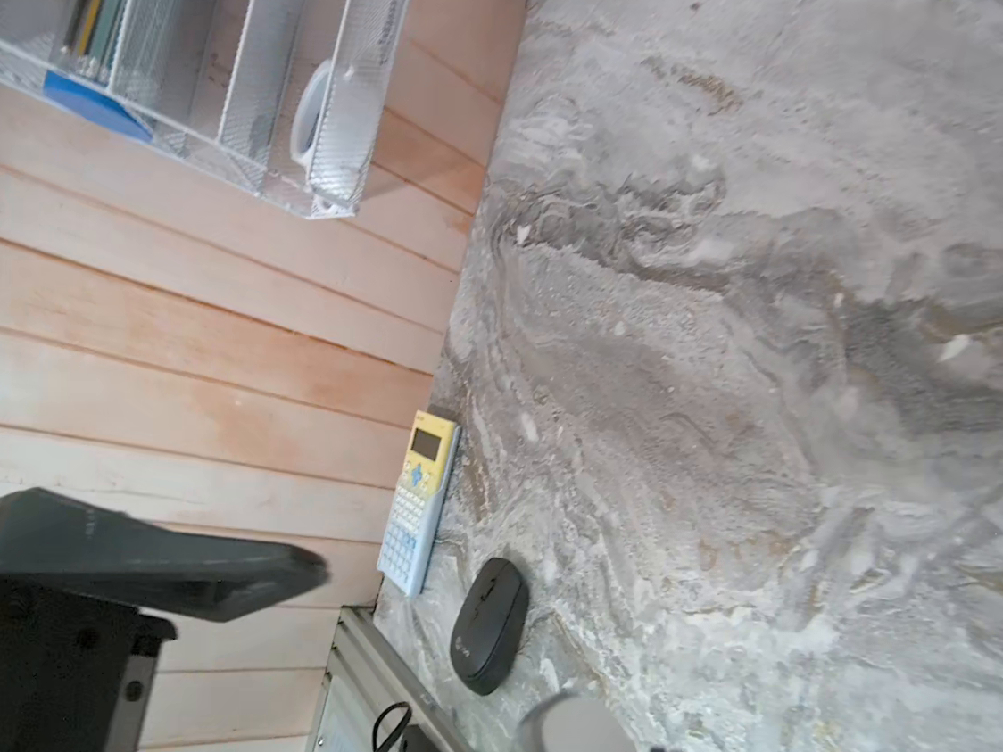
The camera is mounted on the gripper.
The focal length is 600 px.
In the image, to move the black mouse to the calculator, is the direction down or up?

Up.

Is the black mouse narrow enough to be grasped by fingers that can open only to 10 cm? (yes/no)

Yes.

